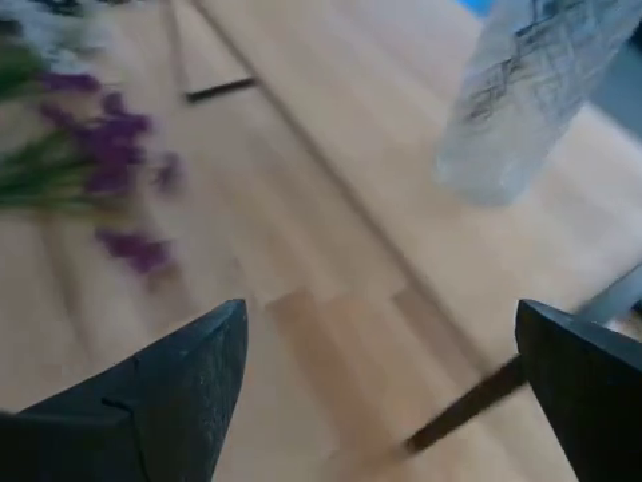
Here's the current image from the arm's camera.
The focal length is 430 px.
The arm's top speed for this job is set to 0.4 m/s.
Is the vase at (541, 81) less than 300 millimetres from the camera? yes
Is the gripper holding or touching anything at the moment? No, there is nothing visible between its open jaws.
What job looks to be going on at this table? Probably arranging flowers
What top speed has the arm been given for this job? The arm's top speed is set to 0.4 m/s.
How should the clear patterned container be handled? Gently, with a light grip
